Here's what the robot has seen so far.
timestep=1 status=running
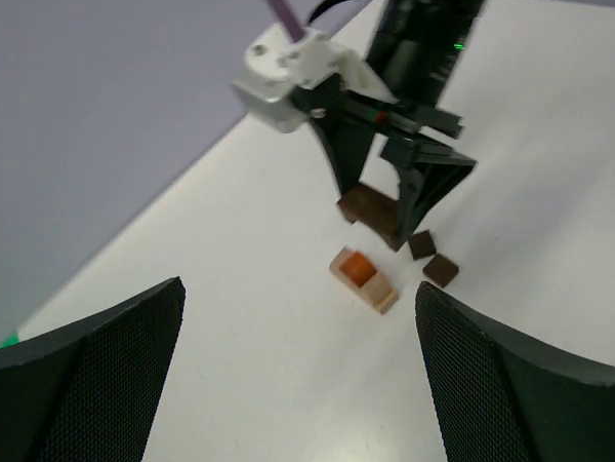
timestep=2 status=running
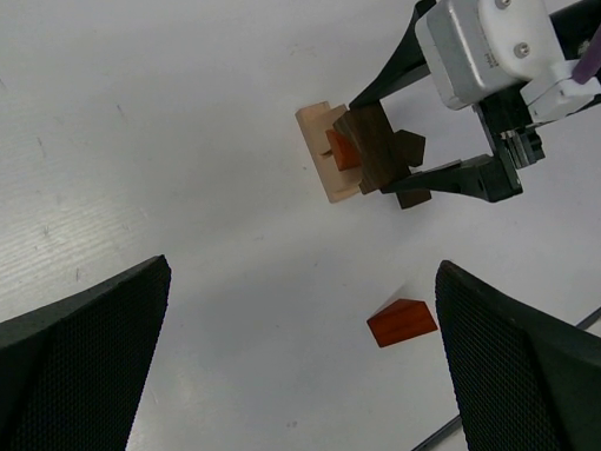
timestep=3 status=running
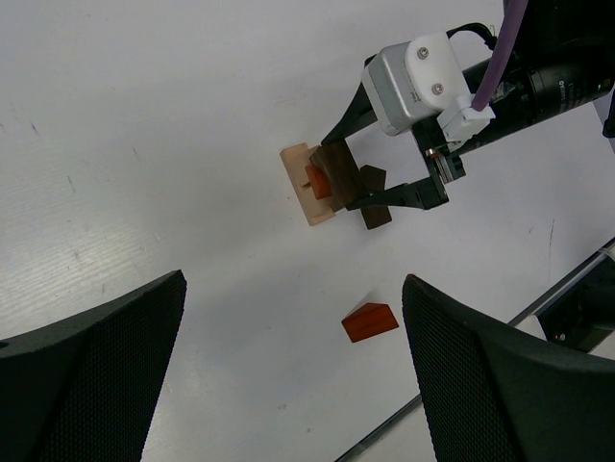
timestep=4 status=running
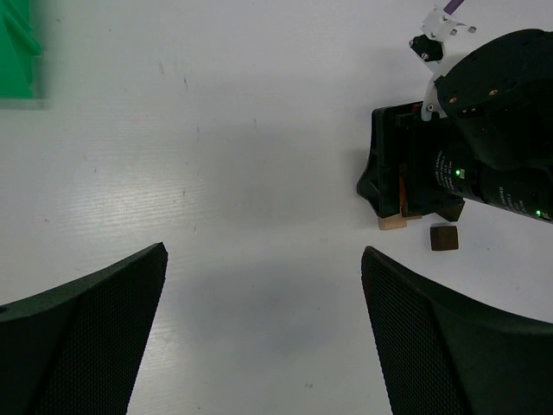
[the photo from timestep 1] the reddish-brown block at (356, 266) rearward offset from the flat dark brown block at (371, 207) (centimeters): 11.1
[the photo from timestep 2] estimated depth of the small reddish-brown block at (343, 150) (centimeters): 37.0
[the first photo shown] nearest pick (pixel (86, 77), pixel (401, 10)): pixel (401, 10)
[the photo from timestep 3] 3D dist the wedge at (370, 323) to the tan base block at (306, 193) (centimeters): 16.1
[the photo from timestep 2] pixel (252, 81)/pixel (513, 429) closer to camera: pixel (513, 429)
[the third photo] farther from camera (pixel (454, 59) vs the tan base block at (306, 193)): tan base block at (306, 193)
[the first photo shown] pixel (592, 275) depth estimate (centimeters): 41.1
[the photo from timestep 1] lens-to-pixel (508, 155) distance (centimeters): 52.2
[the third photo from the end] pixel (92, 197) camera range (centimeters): 36.6
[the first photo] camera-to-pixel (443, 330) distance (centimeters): 11.4
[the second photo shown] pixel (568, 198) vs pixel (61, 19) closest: pixel (61, 19)
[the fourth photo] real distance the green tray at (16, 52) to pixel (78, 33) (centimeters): 7.0
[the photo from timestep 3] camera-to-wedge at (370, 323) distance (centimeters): 41.8
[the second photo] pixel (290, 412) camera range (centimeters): 40.1
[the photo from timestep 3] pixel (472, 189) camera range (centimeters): 52.6
